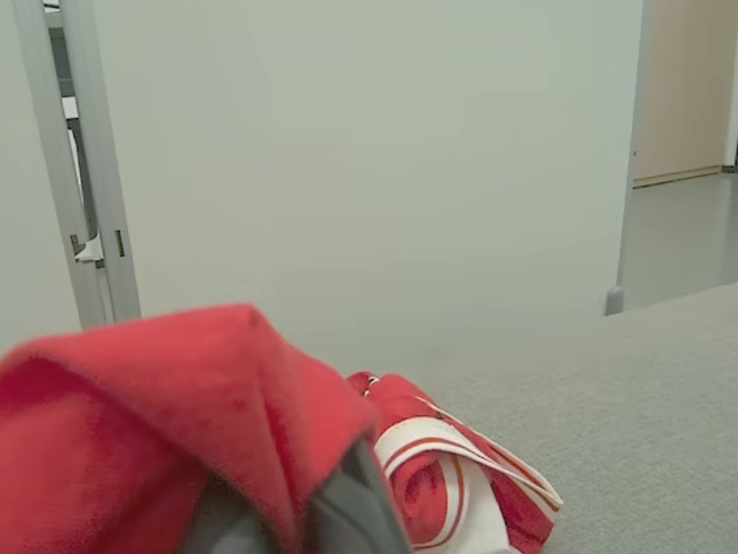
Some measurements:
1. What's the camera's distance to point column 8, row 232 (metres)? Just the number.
0.733
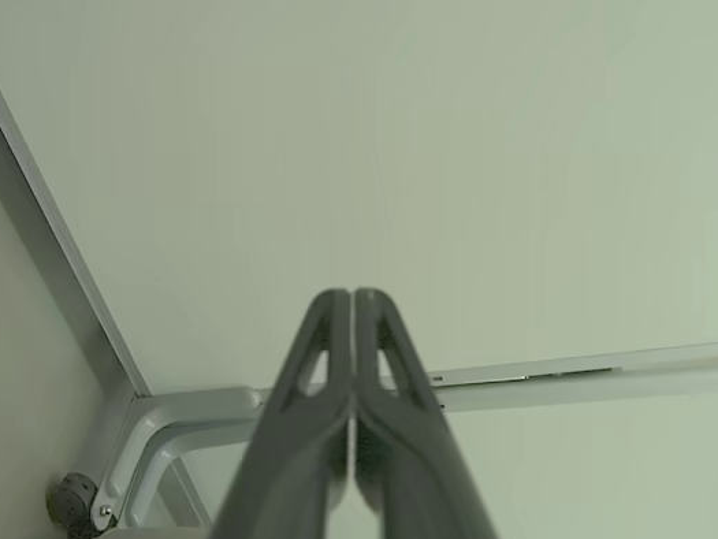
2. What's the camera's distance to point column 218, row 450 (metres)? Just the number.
1.040
